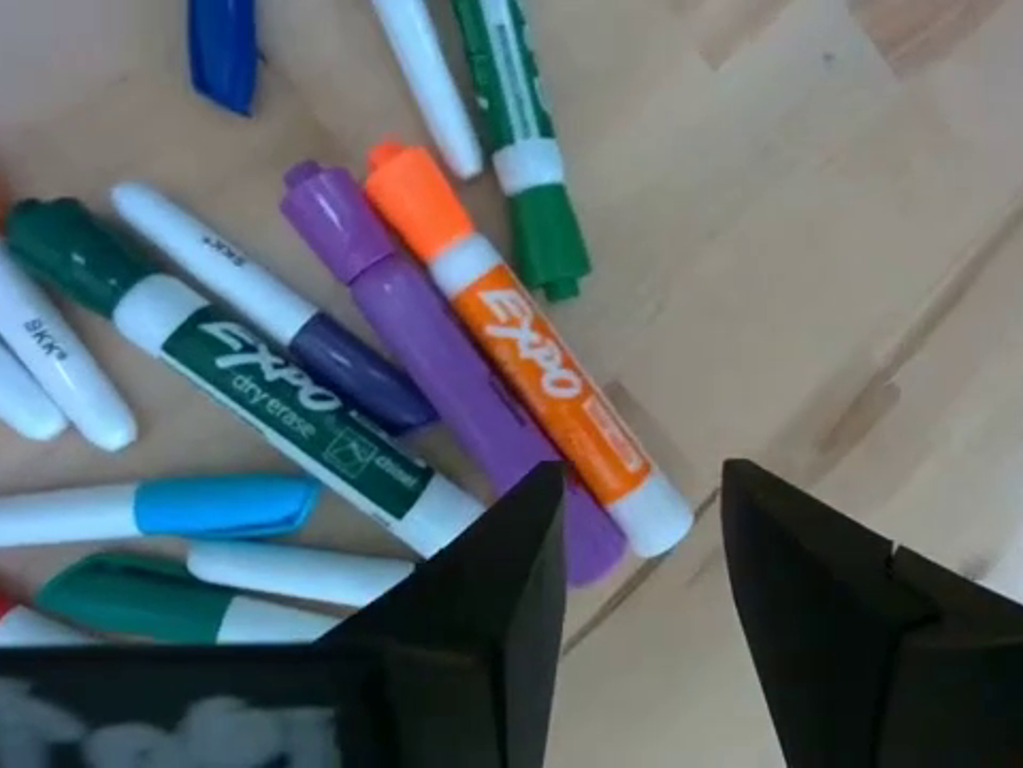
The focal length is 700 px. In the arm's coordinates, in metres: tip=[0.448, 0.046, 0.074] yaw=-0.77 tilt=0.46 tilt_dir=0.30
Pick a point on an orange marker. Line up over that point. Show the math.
Orange marker: pixel (533, 385)
Spot straight below the gripper: (576, 463)
Error right in the picture ≈ -0.011 m
Error up in the picture ≈ 0.019 m
Picture right, in the arm's axes = (cos(yaw), sin(yaw)) = (cos(-0.77), sin(-0.77)) = (0.718, -0.696)
Picture up, in the arm's axes = (-sin(yaw), cos(yaw)) = (0.696, 0.718)
Move = error right · picture right + error up · picture up = -0.011 · (0.718, -0.696) + 0.019 · (0.696, 0.718) = (0.005, 0.021) m
Goal = tip + move = (0.448, 0.046) + (0.005, 0.021) = (0.453, 0.067) m
Distance to move = √(0.005² + 0.021²) = 0.022 m
Lined up already (within 0.02 m)? 0.022 ≥ 0.02, so no
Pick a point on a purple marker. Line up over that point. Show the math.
Purple marker: pixel (427, 374)
Spot straight below the gripper: (576, 463)
Error right in the picture ≈ -0.036 m
Error up in the picture ≈ 0.021 m
Picture right, in the arm's axes = (cos(yaw), sin(yaw)) = (cos(-0.77), sin(-0.77)) = (0.718, -0.696)
Picture up, in the arm's axes = (-sin(yaw), cos(yaw)) = (0.696, 0.718)
Move = error right · picture right + error up · picture up = -0.036 · (0.718, -0.696) + 0.021 · (0.696, 0.718) = (-0.011, 0.040) m
Goal = tip + move = (0.448, 0.046) + (-0.011, 0.040) = (0.437, 0.086) m
Distance to move = √((-0.011)² + 0.040²) = 0.041 m
Lined up already (within 0.02 m)? 0.041 ≥ 0.02, so no
